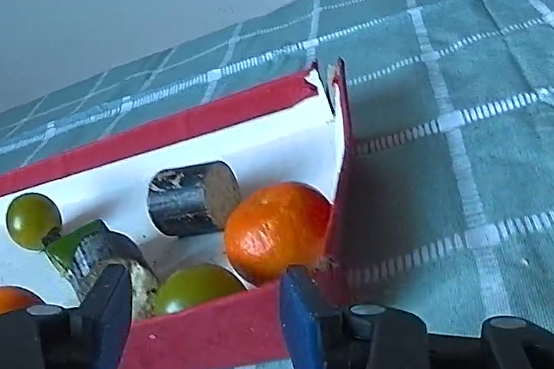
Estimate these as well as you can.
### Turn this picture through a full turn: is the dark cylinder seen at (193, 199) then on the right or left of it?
left

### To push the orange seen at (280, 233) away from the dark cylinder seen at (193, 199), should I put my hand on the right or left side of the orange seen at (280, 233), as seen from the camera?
left

